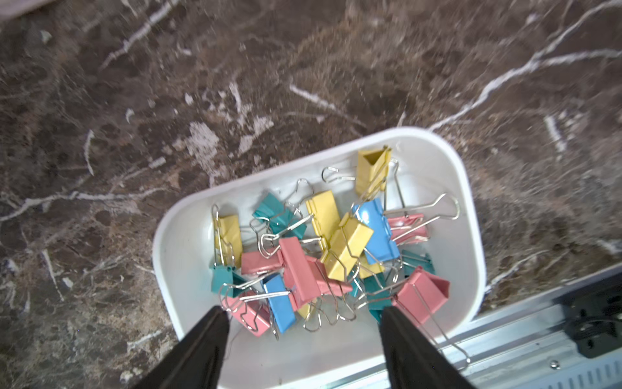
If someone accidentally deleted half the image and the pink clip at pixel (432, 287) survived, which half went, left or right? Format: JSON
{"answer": "left"}
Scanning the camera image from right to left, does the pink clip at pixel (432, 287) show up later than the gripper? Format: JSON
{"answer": "no"}
